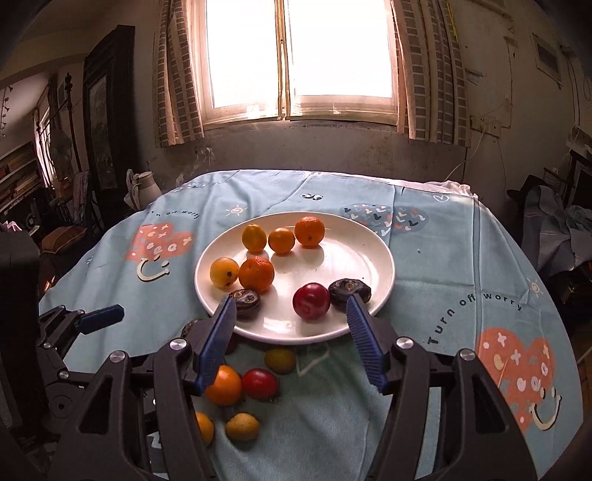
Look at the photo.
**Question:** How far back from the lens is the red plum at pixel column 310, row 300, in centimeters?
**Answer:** roughly 21.8 cm

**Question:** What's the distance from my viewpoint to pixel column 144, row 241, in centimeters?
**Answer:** roughly 37.7 cm

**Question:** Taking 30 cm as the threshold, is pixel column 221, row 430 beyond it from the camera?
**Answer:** no

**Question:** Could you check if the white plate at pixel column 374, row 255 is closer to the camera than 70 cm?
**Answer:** yes

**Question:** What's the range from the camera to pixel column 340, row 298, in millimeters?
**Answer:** roughly 229 mm

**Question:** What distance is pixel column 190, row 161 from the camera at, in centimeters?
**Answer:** roughly 122.3 cm

